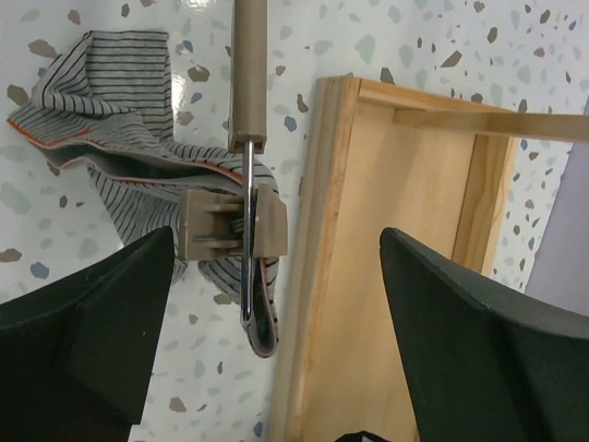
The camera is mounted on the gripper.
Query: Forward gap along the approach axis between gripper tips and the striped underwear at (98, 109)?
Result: About 17.7 cm
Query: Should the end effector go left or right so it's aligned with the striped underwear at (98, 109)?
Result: Left
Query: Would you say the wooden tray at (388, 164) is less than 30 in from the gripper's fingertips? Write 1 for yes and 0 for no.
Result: 1
